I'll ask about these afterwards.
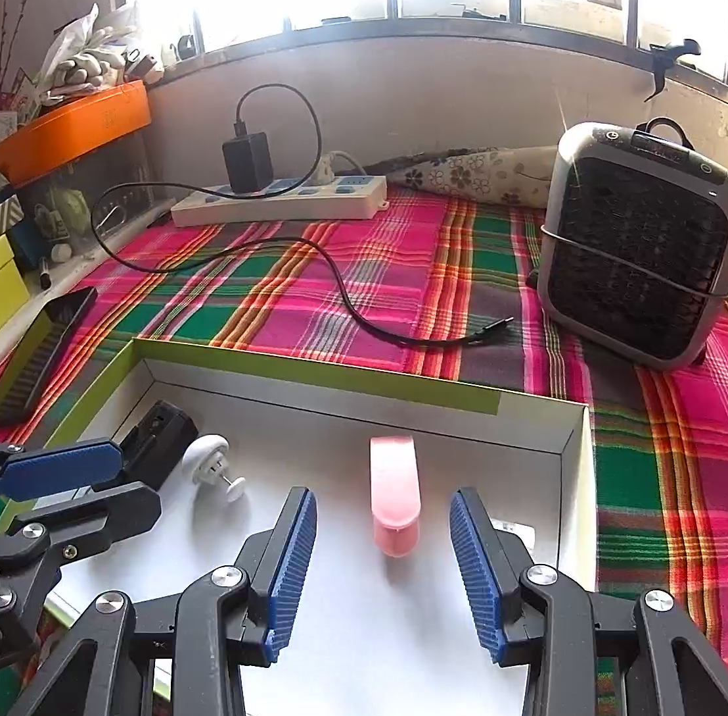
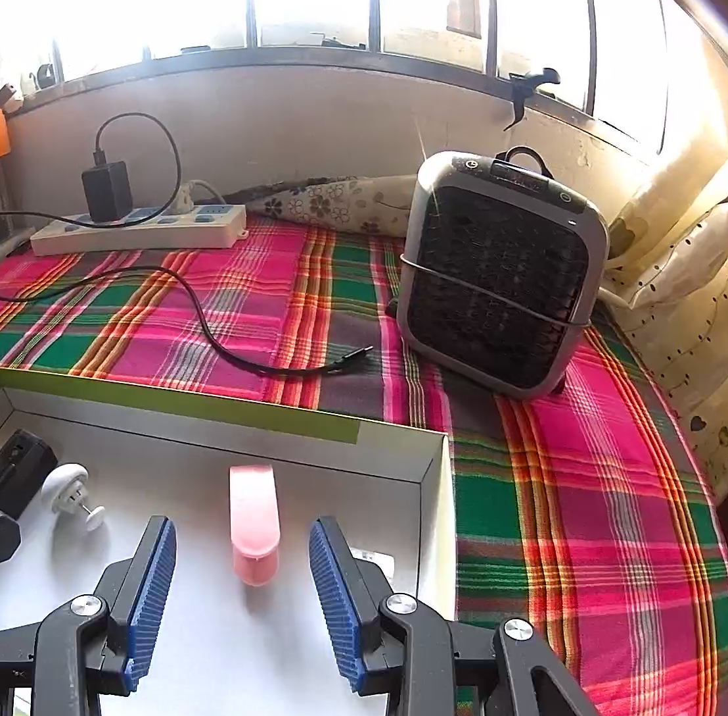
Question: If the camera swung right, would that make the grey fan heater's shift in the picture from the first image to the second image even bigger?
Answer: Yes.

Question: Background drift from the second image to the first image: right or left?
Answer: Right.

